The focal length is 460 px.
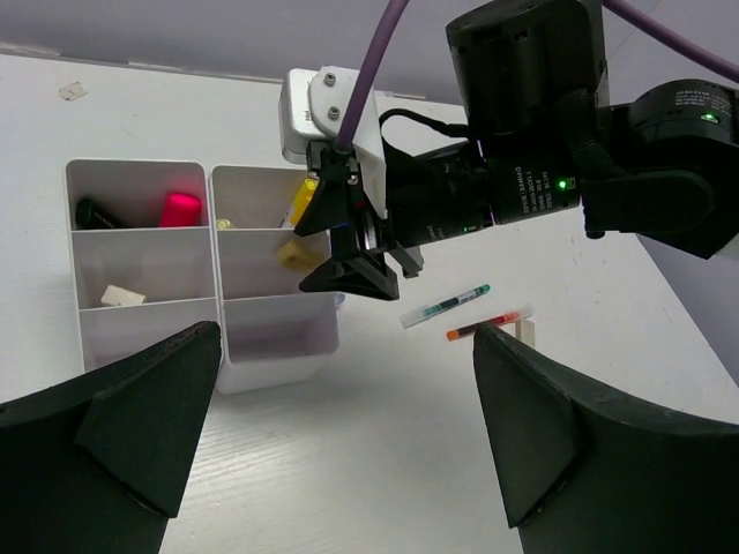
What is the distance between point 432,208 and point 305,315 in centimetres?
18.2

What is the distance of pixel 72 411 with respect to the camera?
76mm

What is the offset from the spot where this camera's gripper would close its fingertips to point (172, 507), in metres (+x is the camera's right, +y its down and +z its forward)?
(-0.042, 0.040, -0.036)

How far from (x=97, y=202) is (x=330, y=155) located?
234 mm

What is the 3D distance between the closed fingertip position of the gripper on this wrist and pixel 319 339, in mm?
274

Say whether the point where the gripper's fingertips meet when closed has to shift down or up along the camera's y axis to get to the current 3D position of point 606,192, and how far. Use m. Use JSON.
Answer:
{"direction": "up", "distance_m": 0.061}

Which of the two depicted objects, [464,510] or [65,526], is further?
[464,510]

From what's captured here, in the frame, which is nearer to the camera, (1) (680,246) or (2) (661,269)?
(1) (680,246)

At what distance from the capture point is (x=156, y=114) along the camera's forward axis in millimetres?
538

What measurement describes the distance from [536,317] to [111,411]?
1.892 ft

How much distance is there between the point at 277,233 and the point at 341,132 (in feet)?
0.590

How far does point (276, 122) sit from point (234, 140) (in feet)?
0.234

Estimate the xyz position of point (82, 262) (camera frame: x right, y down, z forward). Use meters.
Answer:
(-0.206, -0.014, 0.333)

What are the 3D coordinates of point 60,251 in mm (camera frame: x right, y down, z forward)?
(-278, -28, 415)

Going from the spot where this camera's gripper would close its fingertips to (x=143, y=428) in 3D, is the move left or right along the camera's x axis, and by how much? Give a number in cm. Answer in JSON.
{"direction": "left", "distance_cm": 4.2}

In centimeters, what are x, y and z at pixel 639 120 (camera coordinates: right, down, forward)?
(14.2, -8.2, 22.9)

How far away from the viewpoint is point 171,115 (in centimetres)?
54.5

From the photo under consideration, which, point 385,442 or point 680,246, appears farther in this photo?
point 385,442

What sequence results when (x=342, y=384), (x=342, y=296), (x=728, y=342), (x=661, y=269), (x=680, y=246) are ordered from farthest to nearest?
(x=661, y=269) → (x=728, y=342) → (x=342, y=296) → (x=342, y=384) → (x=680, y=246)

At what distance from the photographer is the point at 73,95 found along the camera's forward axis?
0.508 metres

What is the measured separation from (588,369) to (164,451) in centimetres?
58.1

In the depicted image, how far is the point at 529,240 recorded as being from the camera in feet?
2.183

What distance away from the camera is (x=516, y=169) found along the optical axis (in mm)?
254

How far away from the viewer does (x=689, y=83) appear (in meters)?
0.233

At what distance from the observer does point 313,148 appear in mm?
215

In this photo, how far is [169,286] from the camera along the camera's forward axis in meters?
0.408

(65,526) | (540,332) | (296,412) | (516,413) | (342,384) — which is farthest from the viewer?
(540,332)
